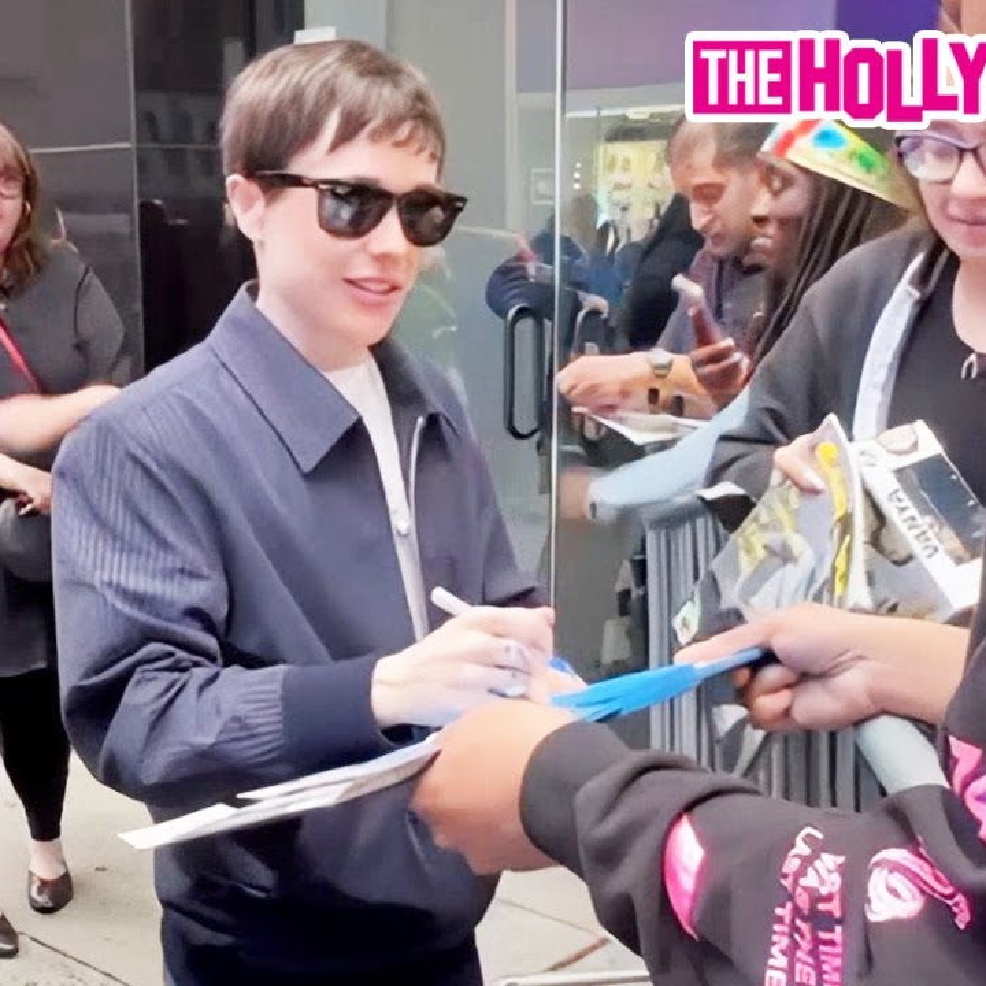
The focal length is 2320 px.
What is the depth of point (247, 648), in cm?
209.5
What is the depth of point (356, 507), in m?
2.178
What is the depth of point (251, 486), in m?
2.108
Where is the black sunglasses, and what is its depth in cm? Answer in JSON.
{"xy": [373, 207], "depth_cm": 222.3}
